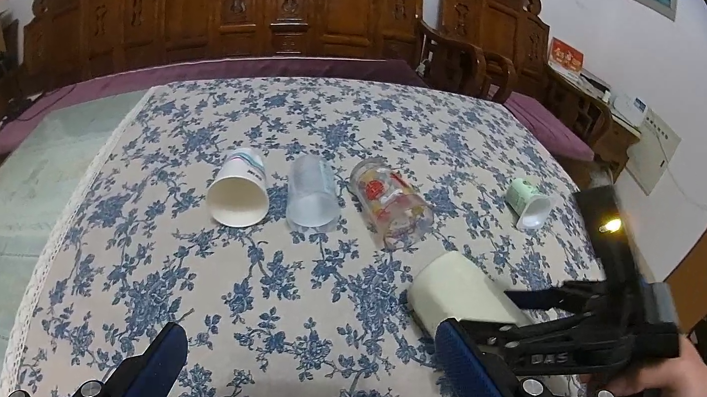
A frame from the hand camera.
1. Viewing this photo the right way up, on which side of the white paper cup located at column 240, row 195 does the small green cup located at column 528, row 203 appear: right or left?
right
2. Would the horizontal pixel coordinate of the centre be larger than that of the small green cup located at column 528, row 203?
no
